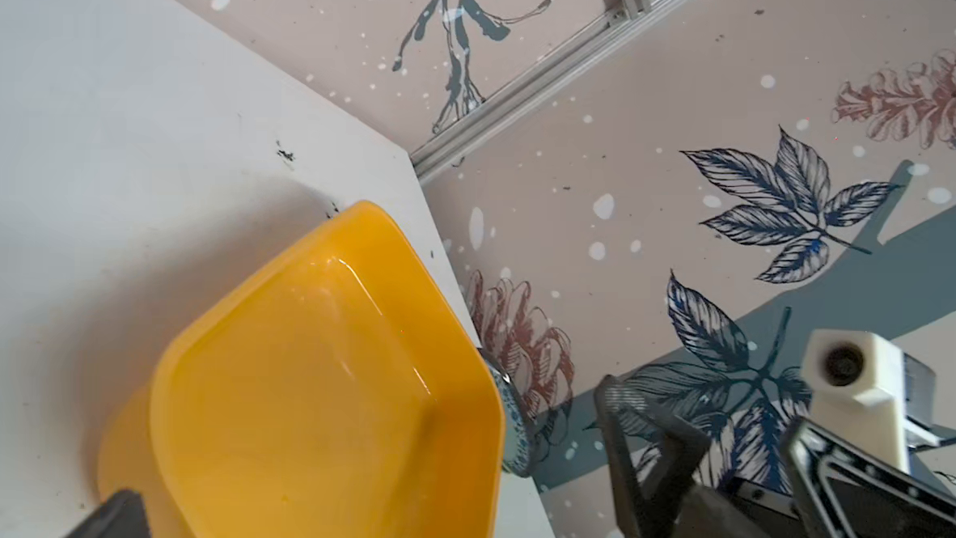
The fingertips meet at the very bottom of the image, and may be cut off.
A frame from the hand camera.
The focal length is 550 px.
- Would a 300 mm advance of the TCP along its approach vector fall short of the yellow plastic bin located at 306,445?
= No
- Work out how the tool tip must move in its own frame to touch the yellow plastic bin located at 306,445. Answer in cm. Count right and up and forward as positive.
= -7.3, -23.5, 21.6
